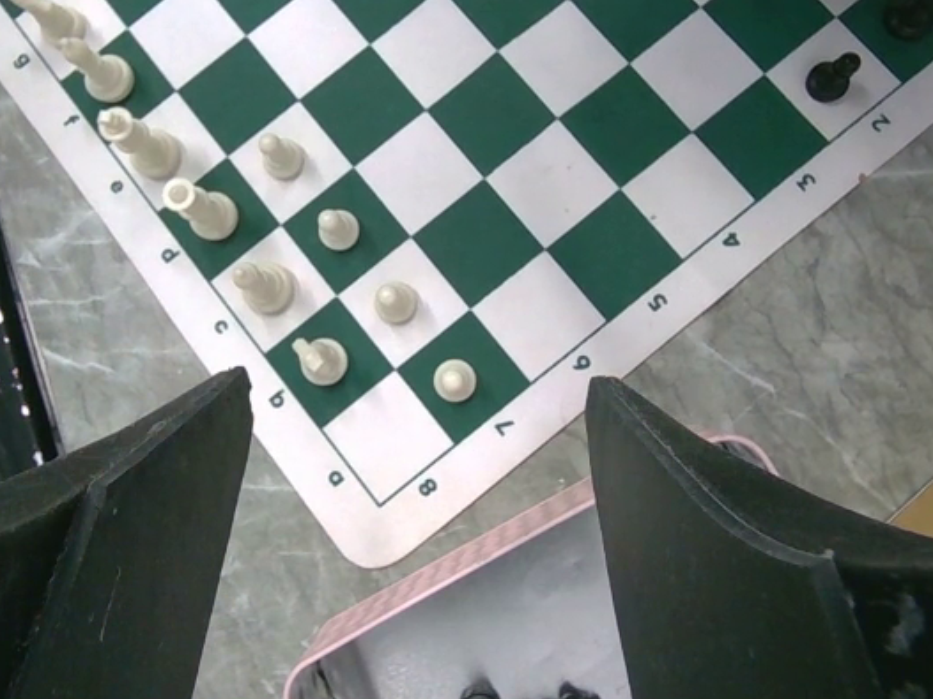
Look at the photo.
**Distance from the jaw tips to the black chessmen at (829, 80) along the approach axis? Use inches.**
It's 6.6in.

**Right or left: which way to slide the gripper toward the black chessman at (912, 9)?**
For the black chessman at (912, 9), it's right.

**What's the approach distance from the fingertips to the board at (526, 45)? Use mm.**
Around 195mm forward.

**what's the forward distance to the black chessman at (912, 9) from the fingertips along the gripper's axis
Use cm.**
I'd say 18.7cm.

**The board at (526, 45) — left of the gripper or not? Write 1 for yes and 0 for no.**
0

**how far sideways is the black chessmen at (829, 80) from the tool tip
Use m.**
Approximately 0.150m to the right.

